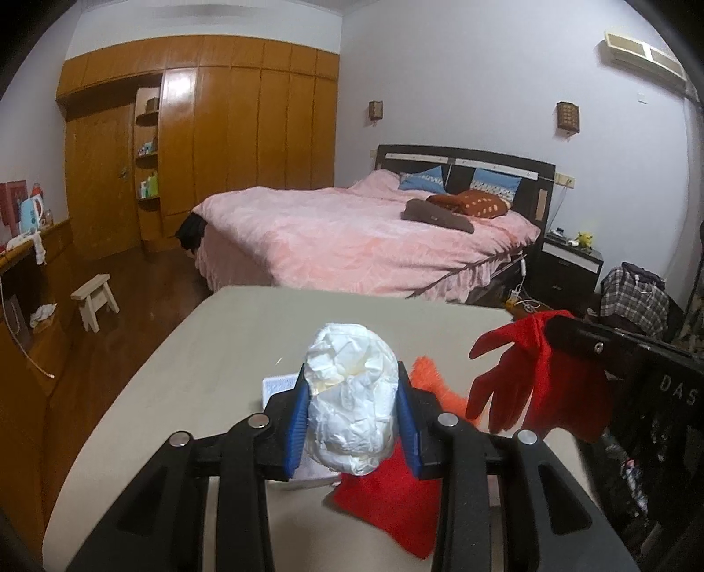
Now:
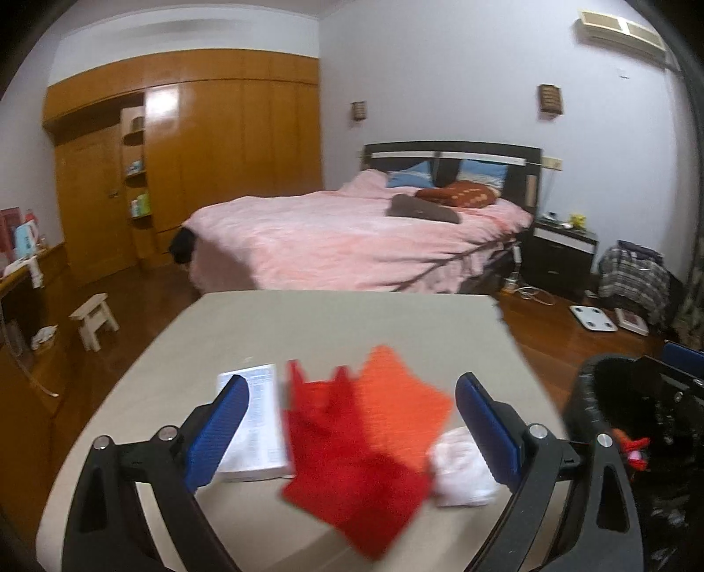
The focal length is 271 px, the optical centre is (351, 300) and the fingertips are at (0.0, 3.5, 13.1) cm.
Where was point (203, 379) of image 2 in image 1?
[234, 378]
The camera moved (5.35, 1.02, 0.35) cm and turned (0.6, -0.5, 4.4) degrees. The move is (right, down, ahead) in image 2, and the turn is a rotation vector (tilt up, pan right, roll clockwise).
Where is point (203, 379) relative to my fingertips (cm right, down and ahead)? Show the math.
Same point in image 1: (234, 378)
Lens distortion: too large to triangulate
Depth by eye ≈ 29.6 cm
Right of the camera ≈ -18.8 cm
Down from the camera ≈ 10.1 cm
From the fingertips = (right, down, depth) - fingertips = (-18.8, 10.1, 29.6) - (0.0, 3.5, 13.1) = (-18.8, 6.6, 16.5) cm
Would closing now pinch that exact spot? no
